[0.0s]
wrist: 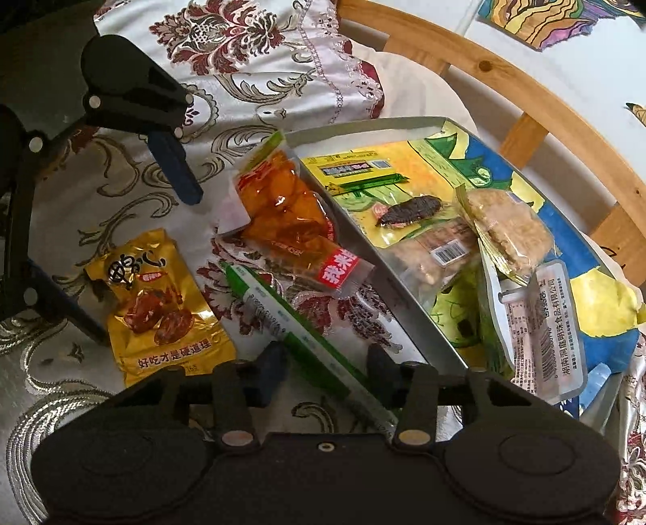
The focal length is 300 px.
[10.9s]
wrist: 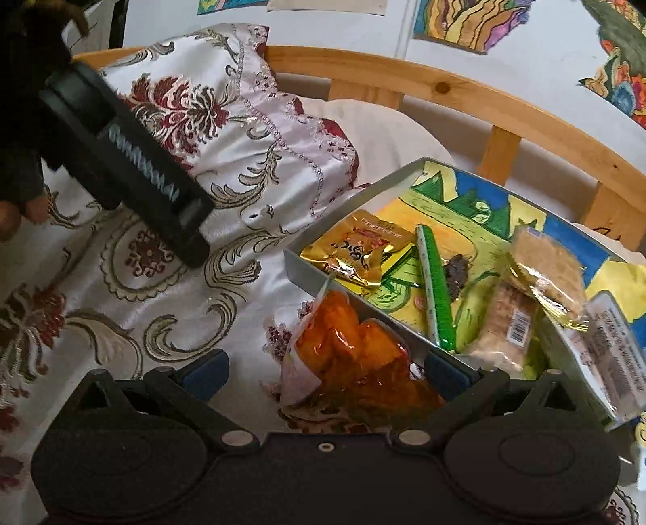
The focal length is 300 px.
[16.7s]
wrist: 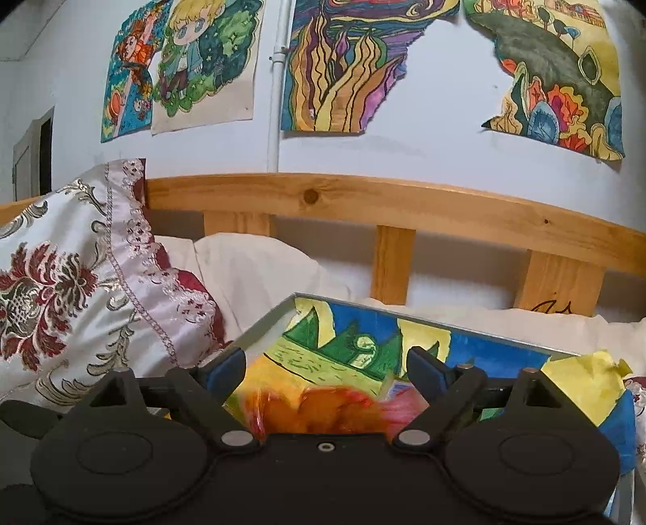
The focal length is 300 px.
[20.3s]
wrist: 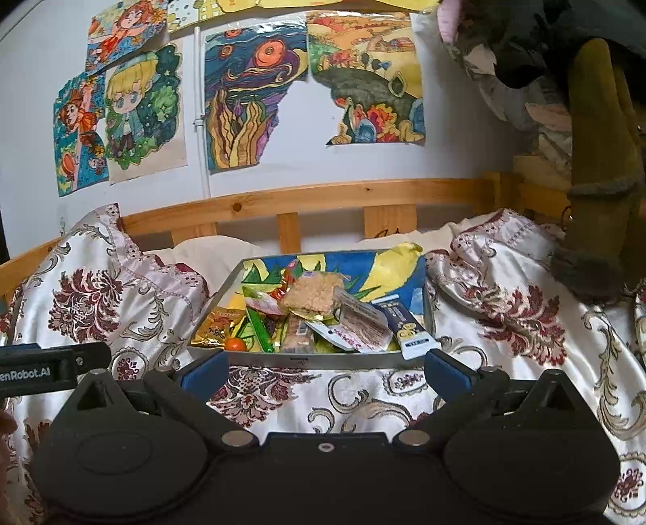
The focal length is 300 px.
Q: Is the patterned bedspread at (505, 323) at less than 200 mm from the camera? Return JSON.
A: {"result": false}
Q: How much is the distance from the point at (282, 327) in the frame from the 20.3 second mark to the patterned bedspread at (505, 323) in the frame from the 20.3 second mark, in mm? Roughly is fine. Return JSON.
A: {"result_mm": 317}
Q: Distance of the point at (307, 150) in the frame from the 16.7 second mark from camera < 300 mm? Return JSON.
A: {"result": false}
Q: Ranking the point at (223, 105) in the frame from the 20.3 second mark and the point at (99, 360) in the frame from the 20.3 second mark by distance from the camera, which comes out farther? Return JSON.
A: {"result": "point at (223, 105) in the frame from the 20.3 second mark"}
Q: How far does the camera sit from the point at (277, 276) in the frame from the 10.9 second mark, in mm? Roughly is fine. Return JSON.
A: {"result_mm": 240}
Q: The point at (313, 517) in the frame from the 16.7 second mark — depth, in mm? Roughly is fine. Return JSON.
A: {"result_mm": 36}
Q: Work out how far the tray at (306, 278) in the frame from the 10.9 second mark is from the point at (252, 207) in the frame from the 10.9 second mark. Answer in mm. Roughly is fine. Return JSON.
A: {"result_mm": 86}
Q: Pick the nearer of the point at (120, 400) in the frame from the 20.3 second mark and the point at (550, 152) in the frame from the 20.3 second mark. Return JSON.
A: {"result": "point at (120, 400) in the frame from the 20.3 second mark"}
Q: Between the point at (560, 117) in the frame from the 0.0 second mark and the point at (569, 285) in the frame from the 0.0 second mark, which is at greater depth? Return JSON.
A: {"result": "point at (560, 117) in the frame from the 0.0 second mark"}
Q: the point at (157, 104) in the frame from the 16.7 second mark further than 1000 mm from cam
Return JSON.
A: {"result": false}
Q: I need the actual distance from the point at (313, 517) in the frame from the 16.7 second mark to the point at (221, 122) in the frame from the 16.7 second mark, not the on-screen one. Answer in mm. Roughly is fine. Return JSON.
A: {"result_mm": 529}
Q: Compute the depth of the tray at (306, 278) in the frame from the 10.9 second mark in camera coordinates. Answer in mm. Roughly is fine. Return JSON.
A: {"result_mm": 225}
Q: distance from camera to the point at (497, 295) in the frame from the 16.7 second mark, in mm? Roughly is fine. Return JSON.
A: {"result_mm": 344}
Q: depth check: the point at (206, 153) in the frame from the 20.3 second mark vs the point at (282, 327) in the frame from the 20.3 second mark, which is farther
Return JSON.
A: {"result": "point at (206, 153) in the frame from the 20.3 second mark"}
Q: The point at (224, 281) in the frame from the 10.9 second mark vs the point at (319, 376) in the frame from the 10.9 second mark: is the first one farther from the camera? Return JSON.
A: {"result": true}
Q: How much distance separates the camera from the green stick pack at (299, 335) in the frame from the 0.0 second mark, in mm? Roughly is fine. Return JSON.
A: {"result_mm": 153}
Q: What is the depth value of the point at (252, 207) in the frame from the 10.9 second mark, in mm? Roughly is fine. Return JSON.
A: {"result_mm": 256}
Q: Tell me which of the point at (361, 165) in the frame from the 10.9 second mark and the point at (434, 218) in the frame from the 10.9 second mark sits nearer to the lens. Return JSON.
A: {"result": "point at (434, 218) in the frame from the 10.9 second mark"}
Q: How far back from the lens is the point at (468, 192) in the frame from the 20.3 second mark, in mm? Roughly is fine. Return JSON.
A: {"result_mm": 617}
